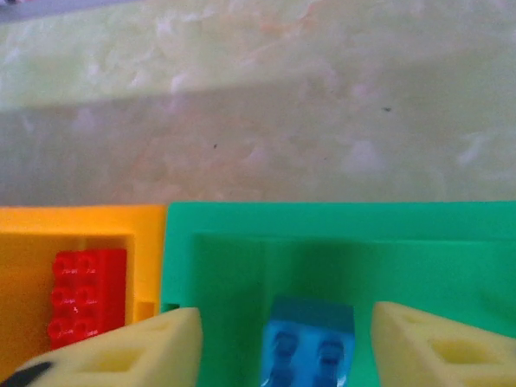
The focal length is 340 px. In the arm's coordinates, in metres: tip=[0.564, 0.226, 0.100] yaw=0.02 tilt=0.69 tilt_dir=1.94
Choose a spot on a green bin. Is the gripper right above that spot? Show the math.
Green bin: at (364, 227)
Going straight down, the gripper lands at: (326, 294)
Gap right in the image ≈ 0.022 m
Gap up in the image ≈ 0.025 m
Image right, in the arm's axes = (cos(yaw), sin(yaw)) = (cos(0.02), sin(0.02)) = (1.000, 0.020)
Image up, in the arm's axes = (-sin(yaw), cos(yaw)) = (-0.020, 1.000)
Move = gap right × image right + gap up × image up = 0.022 × (1.000, 0.020) + 0.025 × (-0.020, 1.000) = (0.021, 0.025) m
Goal = tip + move = (0.564, 0.226) + (0.021, 0.025) = (0.585, 0.251) m
Distance to move = √(0.021² + 0.025²) = 0.033 m
Lined up (within 0.02 m)? 0.033 ≥ 0.02, so no
